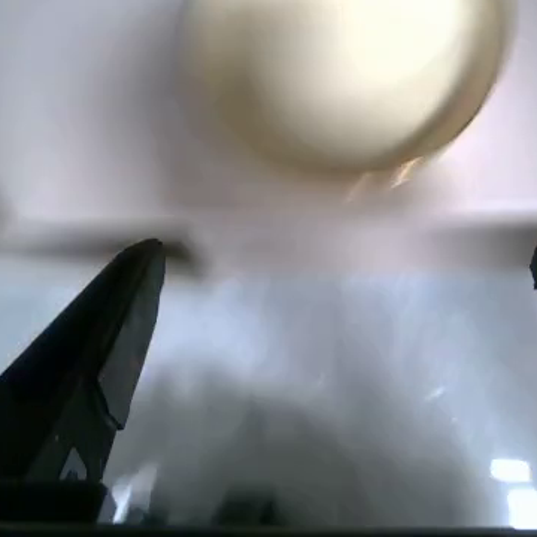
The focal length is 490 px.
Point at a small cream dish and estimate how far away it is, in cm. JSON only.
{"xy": [348, 75], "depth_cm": 24.9}
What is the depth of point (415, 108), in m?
0.245
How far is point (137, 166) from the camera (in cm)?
26.5
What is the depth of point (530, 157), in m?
0.236
